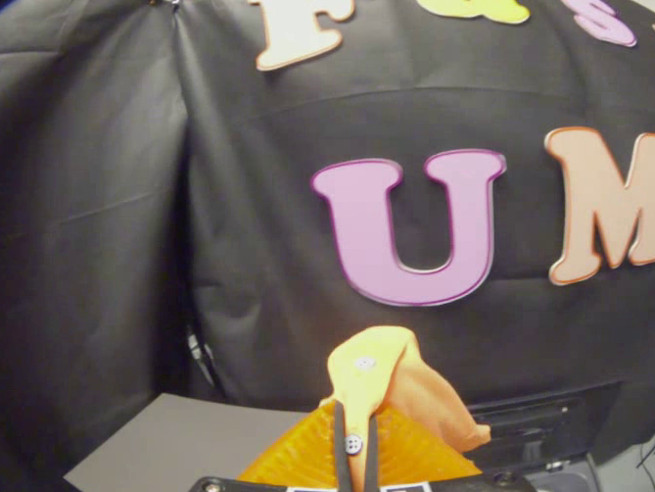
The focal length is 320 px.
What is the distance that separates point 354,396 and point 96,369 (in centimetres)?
60.9

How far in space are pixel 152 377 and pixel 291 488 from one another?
653mm

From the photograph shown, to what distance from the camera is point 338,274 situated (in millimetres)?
547

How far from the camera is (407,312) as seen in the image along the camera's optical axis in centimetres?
52.7

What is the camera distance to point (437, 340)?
52.5 cm

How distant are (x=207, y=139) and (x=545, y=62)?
2.090ft

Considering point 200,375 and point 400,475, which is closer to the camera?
point 400,475

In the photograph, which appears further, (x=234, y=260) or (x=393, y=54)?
(x=234, y=260)

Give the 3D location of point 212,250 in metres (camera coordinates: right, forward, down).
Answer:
(-0.226, 0.604, 0.007)

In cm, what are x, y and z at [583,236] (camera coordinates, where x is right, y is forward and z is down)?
(41.8, 40.7, -2.8)

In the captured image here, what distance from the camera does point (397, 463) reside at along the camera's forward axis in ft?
0.248

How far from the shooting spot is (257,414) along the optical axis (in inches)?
15.91

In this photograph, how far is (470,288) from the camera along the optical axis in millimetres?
487

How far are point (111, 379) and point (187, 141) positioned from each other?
56.5 cm

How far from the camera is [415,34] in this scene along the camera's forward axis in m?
0.413

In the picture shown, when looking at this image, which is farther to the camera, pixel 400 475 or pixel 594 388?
pixel 594 388

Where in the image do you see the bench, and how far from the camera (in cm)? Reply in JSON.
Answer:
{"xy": [164, 458], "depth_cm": 29.9}

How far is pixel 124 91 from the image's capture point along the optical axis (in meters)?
0.497
